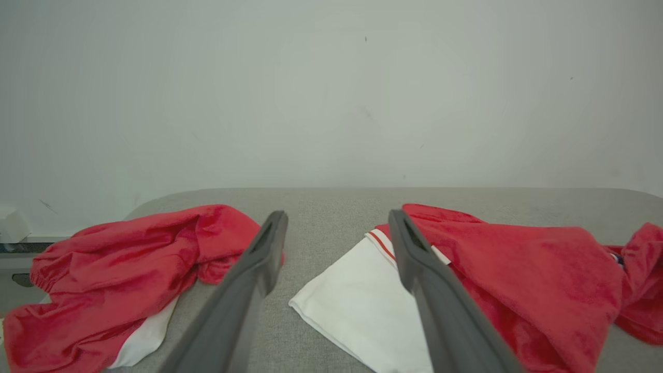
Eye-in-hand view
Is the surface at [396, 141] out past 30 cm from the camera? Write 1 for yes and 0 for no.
1
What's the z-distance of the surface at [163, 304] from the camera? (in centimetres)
20.0
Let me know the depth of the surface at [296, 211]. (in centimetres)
36.6
